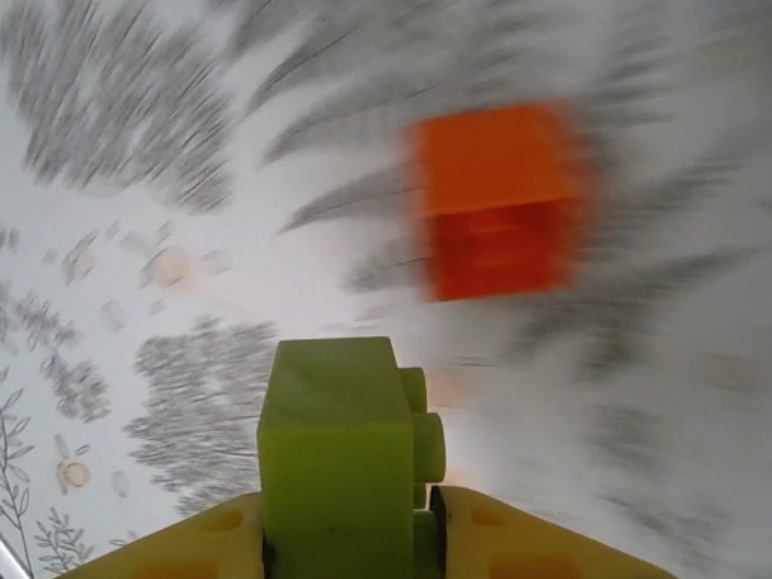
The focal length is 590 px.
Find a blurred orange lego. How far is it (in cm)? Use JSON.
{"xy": [498, 202], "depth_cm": 11.4}
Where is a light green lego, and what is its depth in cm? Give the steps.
Position in the image: (340, 498)
Edge pixels: (261, 489), (426, 483)
Size in the image = sqrt((426 - 261)^2 + (489 - 483)^2) = 165 px
Physical size: about 2.4 cm
Distance = focal length * physical size / size in the image = 590 * 2.4 / 165 = 8.6 cm
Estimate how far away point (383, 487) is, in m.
0.08
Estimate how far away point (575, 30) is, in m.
0.14
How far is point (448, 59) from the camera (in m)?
0.14
